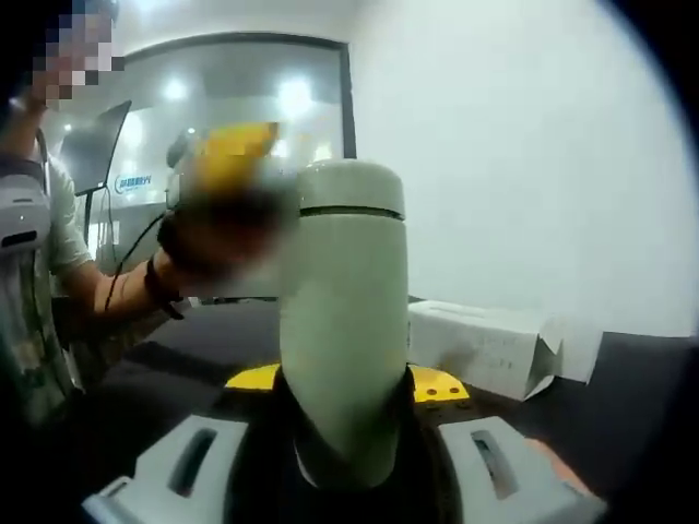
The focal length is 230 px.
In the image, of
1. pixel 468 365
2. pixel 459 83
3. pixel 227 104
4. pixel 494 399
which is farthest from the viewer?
pixel 227 104

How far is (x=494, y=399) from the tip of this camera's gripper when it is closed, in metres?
0.14

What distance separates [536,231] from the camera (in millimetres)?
325

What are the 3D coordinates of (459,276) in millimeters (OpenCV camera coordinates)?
(281, 40, 531)

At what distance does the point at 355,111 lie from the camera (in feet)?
3.38

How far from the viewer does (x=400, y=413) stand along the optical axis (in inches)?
3.41

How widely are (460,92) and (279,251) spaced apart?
65.3 cm

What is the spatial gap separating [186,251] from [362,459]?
0.606ft

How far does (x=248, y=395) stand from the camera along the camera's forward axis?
0.07m

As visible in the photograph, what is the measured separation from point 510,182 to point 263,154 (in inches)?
19.04

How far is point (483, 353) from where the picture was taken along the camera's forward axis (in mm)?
175

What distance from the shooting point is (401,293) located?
0.280 feet

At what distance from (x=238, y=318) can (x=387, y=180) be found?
522mm

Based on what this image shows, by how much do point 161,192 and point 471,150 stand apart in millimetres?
1181

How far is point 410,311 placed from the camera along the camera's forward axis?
0.26 meters

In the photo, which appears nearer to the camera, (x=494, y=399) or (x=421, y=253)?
(x=494, y=399)

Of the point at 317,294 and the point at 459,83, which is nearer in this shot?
the point at 317,294

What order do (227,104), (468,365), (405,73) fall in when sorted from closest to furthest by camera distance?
(468,365) → (405,73) → (227,104)

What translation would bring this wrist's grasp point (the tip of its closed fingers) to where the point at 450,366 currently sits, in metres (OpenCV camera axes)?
(0.097, 0.055, 0.079)

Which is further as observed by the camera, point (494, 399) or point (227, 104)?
point (227, 104)

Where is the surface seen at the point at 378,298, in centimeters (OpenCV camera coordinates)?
(1.1, 1.3, 7.8)

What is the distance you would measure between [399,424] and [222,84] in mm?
1435

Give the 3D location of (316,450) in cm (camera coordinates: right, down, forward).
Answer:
(-1.4, 8.7, 7.9)

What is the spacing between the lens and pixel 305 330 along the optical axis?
79mm

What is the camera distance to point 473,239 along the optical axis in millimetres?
484

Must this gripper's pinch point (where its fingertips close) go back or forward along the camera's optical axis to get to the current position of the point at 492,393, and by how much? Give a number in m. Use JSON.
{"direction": "forward", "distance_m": 0.032}

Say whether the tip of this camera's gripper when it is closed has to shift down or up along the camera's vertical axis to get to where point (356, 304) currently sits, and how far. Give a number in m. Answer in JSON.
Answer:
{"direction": "up", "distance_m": 0.041}
